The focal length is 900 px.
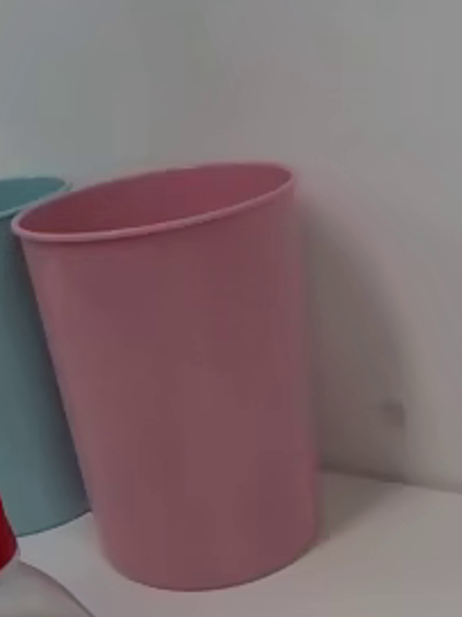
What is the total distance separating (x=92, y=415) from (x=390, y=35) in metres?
0.267

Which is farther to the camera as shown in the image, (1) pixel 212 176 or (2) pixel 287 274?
(1) pixel 212 176

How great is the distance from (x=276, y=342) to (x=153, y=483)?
106mm

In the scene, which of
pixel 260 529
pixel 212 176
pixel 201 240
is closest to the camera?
pixel 201 240

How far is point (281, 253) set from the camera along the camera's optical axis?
0.489m

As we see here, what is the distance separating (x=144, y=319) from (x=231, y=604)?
0.574ft

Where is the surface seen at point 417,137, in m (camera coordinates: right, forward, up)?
(0.104, 0.532, 0.094)

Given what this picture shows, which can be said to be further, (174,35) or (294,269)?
(174,35)

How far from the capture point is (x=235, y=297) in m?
0.471

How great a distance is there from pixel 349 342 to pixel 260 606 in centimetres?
18.7

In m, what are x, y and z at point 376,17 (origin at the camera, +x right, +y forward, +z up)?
(0.078, 0.520, 0.157)

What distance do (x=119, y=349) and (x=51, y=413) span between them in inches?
5.36

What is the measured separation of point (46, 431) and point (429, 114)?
30.5cm

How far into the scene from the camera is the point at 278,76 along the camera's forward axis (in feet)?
1.841

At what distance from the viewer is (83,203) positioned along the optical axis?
0.579 meters

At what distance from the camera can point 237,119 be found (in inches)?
23.02

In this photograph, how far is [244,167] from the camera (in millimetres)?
567

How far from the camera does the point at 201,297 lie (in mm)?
463

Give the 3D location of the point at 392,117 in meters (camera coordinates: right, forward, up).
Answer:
(0.090, 0.535, 0.107)

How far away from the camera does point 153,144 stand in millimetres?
623

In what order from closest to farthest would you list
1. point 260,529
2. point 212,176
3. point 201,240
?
point 201,240
point 260,529
point 212,176

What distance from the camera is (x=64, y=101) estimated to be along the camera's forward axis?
649mm
